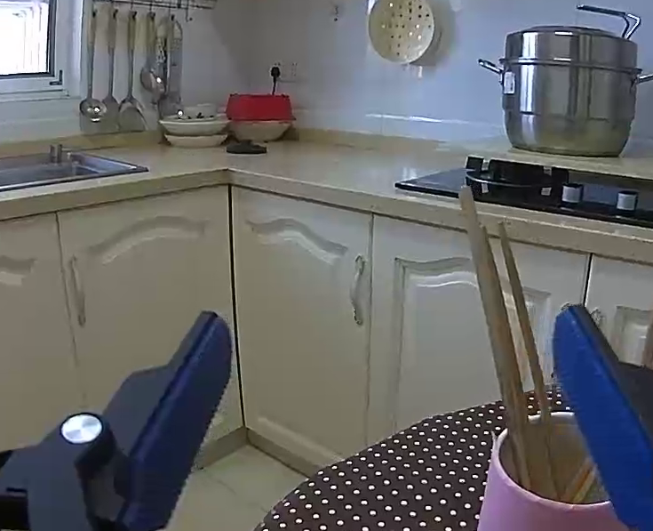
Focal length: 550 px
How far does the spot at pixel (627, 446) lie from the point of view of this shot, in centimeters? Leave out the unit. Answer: 7.7
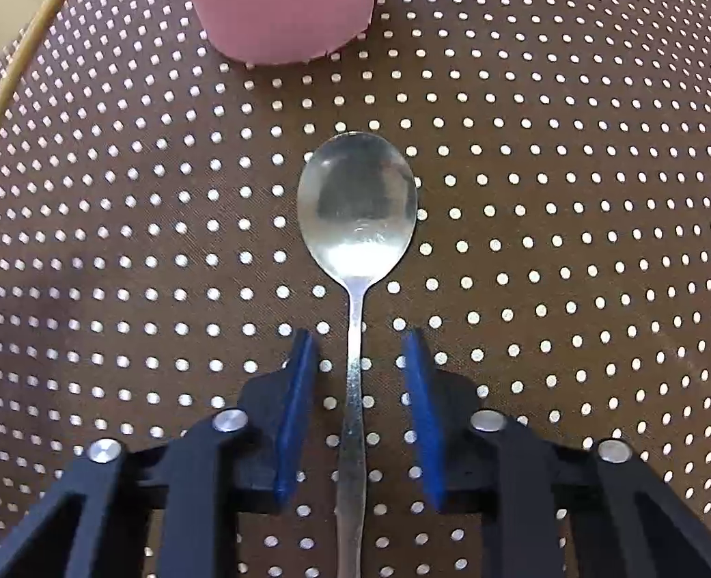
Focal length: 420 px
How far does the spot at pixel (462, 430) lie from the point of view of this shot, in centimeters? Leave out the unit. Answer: 7.8
